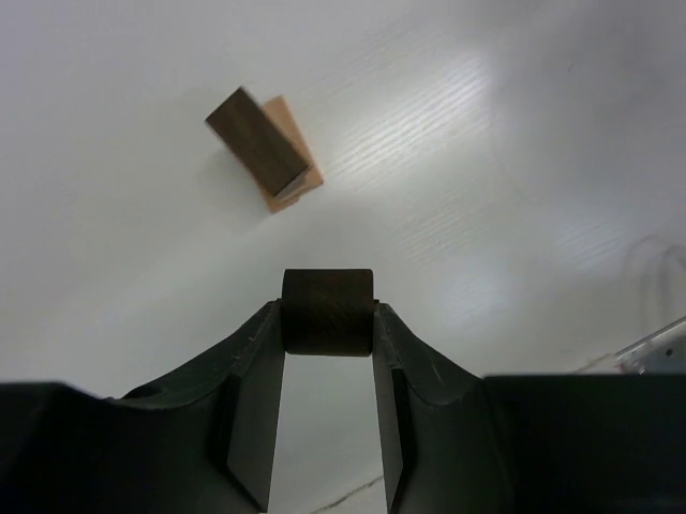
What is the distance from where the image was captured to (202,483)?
67mm

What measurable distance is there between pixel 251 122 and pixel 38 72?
0.222 metres

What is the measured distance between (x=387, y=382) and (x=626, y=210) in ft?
1.143

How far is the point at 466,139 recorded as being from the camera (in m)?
0.341

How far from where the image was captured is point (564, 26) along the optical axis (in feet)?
1.079

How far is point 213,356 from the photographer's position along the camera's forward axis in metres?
0.093

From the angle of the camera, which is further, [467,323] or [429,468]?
[467,323]

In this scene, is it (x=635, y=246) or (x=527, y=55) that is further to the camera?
(x=635, y=246)

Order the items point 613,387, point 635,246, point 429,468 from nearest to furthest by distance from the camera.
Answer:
point 613,387, point 429,468, point 635,246

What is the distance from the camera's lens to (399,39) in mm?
329

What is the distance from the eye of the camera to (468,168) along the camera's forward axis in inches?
13.56

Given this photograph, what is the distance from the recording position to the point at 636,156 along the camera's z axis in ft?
1.129

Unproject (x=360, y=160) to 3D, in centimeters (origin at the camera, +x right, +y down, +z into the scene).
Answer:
(1.1, -7.9, 34.3)

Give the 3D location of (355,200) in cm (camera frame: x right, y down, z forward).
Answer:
(0.7, -4.7, 34.8)

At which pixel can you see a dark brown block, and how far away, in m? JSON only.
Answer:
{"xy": [329, 305], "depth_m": 0.139}

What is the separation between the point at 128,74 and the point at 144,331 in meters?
0.213

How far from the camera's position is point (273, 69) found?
1.089 ft

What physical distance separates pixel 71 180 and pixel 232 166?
0.134 metres
